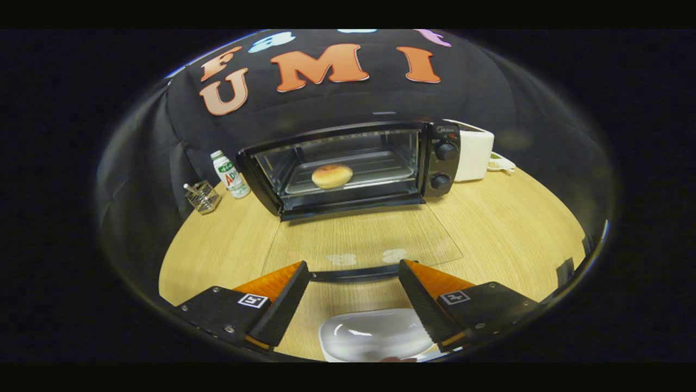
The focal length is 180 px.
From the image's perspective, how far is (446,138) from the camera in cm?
21.1

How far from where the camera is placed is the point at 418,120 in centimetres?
21.7

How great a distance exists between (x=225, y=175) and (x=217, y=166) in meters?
0.043

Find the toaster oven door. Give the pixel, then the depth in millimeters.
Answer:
(361, 239), 282 millimeters

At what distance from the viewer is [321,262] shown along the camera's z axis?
0.257 m

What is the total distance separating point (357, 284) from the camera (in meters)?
0.219

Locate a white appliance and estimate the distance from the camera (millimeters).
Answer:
(474, 152), 291 millimeters

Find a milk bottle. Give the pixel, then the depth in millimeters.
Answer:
(230, 174), 431 millimeters

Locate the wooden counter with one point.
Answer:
[516, 228]

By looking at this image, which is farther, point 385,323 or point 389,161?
point 389,161

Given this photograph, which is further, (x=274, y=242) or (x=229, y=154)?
(x=229, y=154)

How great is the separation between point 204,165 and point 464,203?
1231mm

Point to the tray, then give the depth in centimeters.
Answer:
(380, 169), 33.0 centimeters

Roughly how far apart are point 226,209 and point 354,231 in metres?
0.410

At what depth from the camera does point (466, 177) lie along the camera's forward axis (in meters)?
0.339

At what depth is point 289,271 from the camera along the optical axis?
0.130 metres

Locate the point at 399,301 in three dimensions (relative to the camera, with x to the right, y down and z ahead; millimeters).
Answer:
(59, 142, 187)

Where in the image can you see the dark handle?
(353, 273)

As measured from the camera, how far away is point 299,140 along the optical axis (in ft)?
0.781

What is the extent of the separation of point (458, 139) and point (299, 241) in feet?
1.052

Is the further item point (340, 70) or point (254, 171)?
point (340, 70)

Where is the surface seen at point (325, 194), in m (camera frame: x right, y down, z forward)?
(-0.049, -0.019, 0.318)

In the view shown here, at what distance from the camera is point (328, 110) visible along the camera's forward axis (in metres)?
0.632
